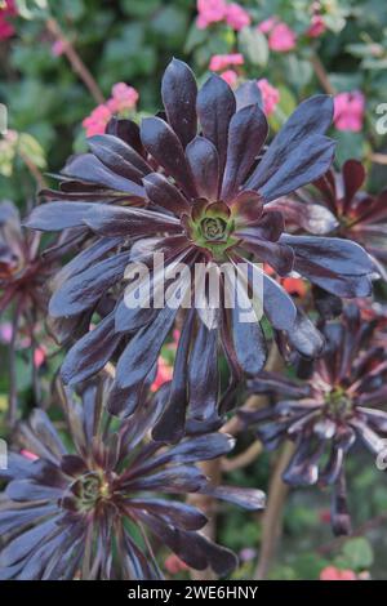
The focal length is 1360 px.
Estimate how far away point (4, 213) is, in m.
0.848
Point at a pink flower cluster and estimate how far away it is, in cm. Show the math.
Pixel: (111, 108)
Edges: (87, 130), (133, 88)
Size in the image = √((133 − 87)² + (130 − 88)²) = 62 px
Actual size ≈ 3.9 cm
Distance from the camera = focal length × actual size / size in the image = 1360 × 3.9 / 62 = 85.5 cm
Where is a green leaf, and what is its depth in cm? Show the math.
Pixel: (253, 45)
Edges: (244, 27), (263, 66)
Size in the image = √((263 − 244)² + (66 − 27)²) = 43 px
Actual size ≈ 3.0 cm
Distance from the camera = focal length × actual size / size in the image = 1360 × 3.0 / 43 = 94.9 cm
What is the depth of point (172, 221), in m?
0.702
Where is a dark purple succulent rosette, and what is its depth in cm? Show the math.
Pixel: (196, 227)
Edges: (121, 413), (256, 85)
Size in the image = √((256 − 121)² + (413 − 85)²) = 355 px
Actual size ≈ 18.1 cm
Distance from the camera = focal length × actual size / size in the image = 1360 × 18.1 / 355 = 69.3 cm
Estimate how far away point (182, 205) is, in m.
0.701
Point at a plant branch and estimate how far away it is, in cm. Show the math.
Pixel: (274, 512)
Edges: (261, 579), (287, 442)
Size in the image = √((287 − 261)² + (579 − 442)²) = 139 px
Actual size ≈ 9.8 cm
Distance from the camera = focal length × actual size / size in the image = 1360 × 9.8 / 139 = 95.9 cm
